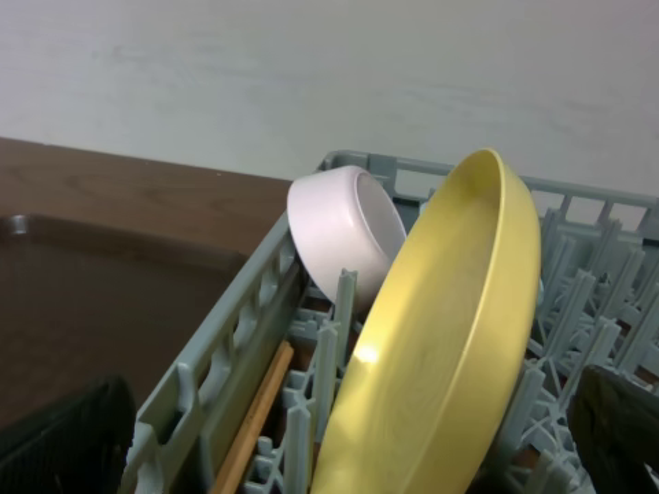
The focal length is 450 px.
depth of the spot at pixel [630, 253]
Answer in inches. 13.6
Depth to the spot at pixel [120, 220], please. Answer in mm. 504
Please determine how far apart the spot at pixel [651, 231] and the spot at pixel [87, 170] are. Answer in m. 0.676
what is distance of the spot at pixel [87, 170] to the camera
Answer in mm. 612
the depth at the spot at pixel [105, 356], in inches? 12.8
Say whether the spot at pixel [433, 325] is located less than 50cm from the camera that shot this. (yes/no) Yes
